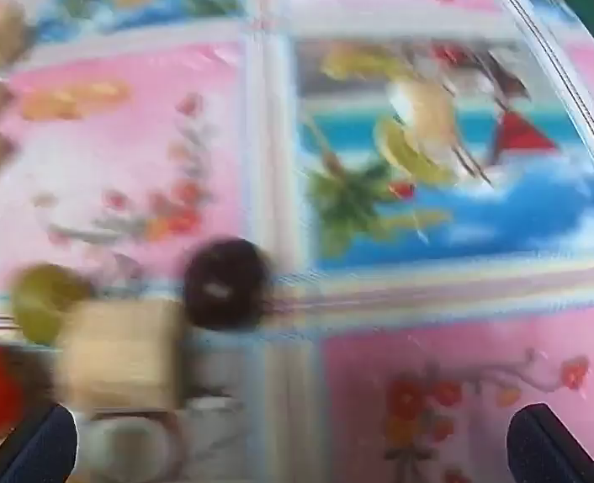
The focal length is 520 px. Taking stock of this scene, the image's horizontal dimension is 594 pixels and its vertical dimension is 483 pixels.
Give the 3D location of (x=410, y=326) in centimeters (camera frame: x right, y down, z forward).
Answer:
(3.5, 2.6, 15.5)

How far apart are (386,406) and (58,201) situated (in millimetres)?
141

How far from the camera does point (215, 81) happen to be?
21.8 centimetres

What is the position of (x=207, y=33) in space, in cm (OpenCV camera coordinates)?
(-4.4, -10.3, 23.9)

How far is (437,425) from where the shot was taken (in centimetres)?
13.8

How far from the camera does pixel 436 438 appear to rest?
0.14 m

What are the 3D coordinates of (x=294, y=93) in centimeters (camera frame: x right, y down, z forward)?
(-0.1, -6.2, 21.2)

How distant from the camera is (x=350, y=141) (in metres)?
0.20

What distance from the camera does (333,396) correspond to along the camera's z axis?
0.14 m

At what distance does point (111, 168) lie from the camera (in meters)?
0.19

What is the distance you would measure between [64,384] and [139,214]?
0.07m

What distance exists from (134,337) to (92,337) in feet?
0.04

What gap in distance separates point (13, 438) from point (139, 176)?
0.12 meters

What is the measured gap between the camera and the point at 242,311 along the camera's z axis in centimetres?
14.5

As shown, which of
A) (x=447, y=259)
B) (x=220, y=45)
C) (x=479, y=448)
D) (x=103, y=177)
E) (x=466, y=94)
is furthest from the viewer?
(x=220, y=45)

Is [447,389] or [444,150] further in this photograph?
[444,150]

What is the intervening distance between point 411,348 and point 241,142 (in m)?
0.10

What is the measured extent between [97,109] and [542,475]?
0.698 feet

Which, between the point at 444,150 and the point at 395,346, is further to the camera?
the point at 444,150

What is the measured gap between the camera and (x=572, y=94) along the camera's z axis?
0.21 meters

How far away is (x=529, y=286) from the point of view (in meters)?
0.16

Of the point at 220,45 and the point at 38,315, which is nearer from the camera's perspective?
the point at 38,315

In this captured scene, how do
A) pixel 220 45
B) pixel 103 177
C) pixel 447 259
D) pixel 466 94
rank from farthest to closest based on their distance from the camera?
pixel 220 45 > pixel 466 94 > pixel 103 177 > pixel 447 259
